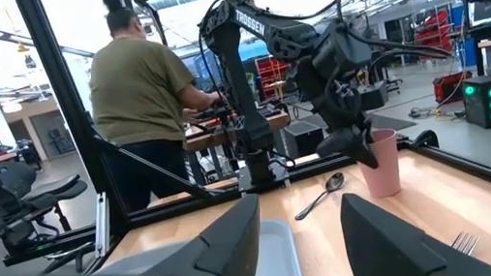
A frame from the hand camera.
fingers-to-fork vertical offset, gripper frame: Down by 19.1 centimeters
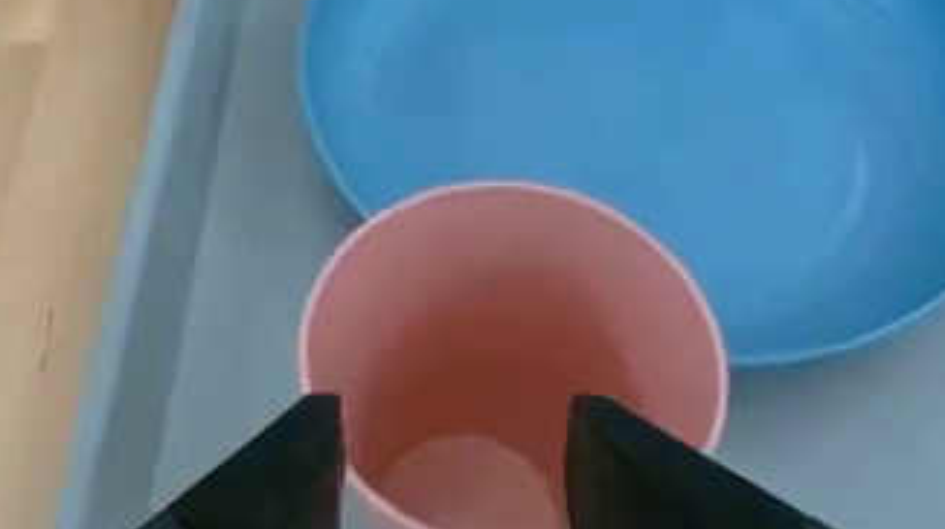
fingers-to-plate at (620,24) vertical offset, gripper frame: Up by 2.0 centimeters
